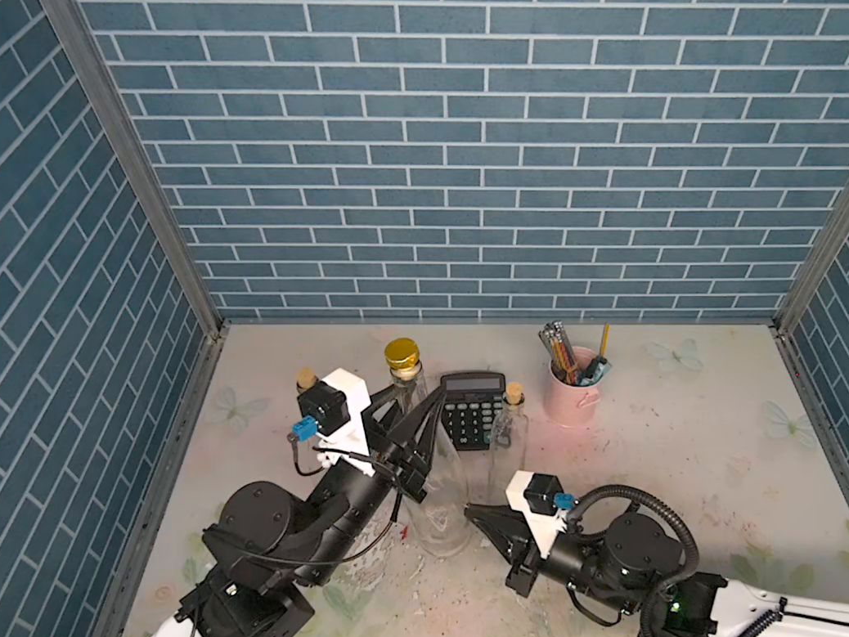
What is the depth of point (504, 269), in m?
1.173
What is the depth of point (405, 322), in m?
1.271
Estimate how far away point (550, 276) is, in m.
1.187
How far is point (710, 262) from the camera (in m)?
1.157
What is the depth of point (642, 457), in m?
1.036
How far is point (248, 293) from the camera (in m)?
1.221
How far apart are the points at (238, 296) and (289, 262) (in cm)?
15.2
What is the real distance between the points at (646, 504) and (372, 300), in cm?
88.7
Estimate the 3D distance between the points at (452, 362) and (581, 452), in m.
0.304
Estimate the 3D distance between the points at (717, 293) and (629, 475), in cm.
46.1
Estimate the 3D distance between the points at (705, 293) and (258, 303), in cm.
92.2
